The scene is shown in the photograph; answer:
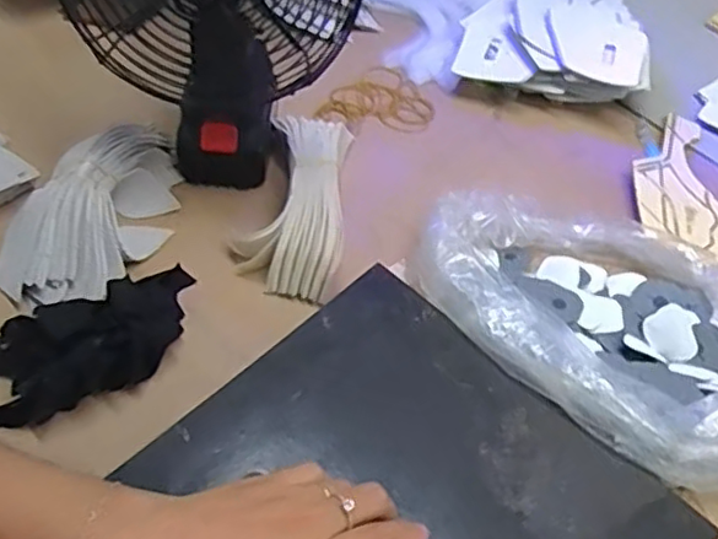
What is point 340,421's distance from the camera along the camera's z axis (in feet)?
1.609

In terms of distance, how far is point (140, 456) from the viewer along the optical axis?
1.523ft

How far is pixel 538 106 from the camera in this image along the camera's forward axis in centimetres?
77.1

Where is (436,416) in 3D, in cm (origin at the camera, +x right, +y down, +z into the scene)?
(5.2, 9.9, 49.4)

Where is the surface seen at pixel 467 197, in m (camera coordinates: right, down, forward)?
(0.090, -0.060, 0.622)

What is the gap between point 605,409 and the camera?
491mm

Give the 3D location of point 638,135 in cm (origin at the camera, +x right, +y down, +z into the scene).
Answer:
(27.7, -13.2, 74.5)

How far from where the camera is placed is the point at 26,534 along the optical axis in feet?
1.071

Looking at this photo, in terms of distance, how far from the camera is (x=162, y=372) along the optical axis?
521 mm

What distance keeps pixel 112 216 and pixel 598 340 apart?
0.387 meters

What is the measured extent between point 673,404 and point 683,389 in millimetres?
22

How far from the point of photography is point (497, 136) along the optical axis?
0.735 m

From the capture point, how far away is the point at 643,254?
610 millimetres

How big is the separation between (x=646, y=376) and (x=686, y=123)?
0.345 meters

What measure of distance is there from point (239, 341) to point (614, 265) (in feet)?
1.052

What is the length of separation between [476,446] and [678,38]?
0.591 metres

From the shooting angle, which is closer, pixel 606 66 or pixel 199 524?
pixel 199 524

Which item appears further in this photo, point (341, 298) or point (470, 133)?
point (470, 133)

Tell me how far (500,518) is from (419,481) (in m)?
0.055

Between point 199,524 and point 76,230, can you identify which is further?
point 76,230

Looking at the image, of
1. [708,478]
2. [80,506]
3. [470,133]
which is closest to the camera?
[80,506]

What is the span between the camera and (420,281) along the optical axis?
1.889 feet

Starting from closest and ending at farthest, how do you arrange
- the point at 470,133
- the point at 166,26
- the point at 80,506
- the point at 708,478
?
the point at 80,506
the point at 708,478
the point at 166,26
the point at 470,133
